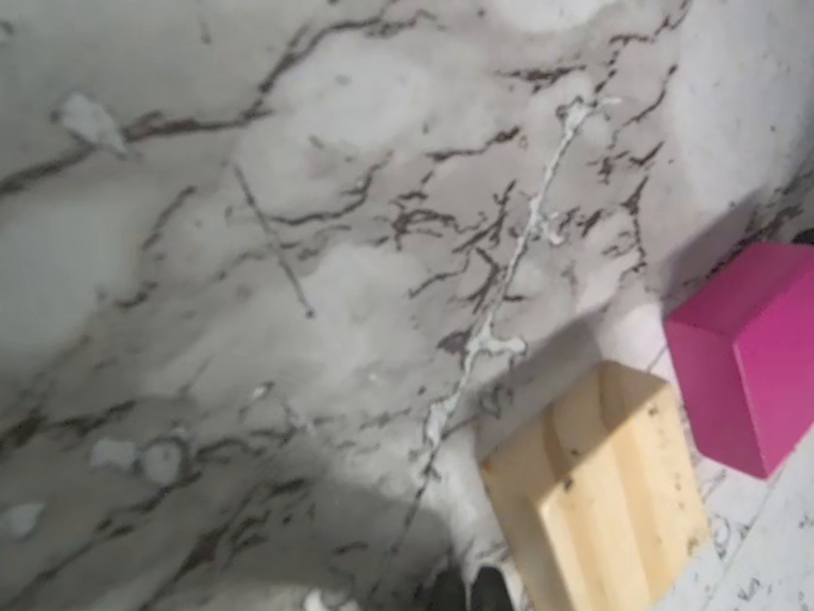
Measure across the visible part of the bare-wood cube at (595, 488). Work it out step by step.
Physical span ≈ 3.3 cm
Edges: (536, 417), (674, 584)
Span in the image = √((674 - 536)² + (584 - 417)²) = 217 px
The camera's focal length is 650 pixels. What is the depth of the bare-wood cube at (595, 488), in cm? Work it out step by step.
Depth = focal length · physical span / span in the image = 650 · 3.3 / 217 = 9.9 cm
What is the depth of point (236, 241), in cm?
7.7
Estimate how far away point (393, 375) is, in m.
0.090
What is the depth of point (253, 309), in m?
0.079
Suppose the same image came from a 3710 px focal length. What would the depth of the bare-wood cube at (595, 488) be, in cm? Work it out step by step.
Depth = focal length · physical span / span in the image = 3710 · 3.3 / 217 = 56.4 cm
